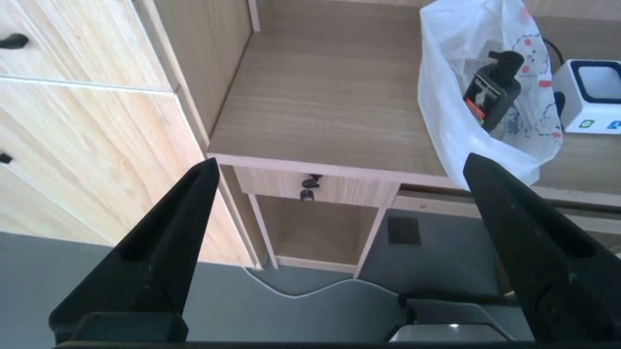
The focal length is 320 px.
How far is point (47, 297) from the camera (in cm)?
112.7
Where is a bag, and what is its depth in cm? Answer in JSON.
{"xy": [469, 27], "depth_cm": 59.1}
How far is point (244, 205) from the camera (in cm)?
77.5
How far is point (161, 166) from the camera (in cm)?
58.6
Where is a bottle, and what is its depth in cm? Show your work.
Location: (495, 87)
Opposite edges: (476, 75), (514, 99)
Apparent span = sqrt((514 - 476)^2 + (99 - 75)^2) = 45 px
Real span: about 6.5 cm
Distance = focal length * real span / apparent span = 320 * 6.5 / 45 = 46.2 cm
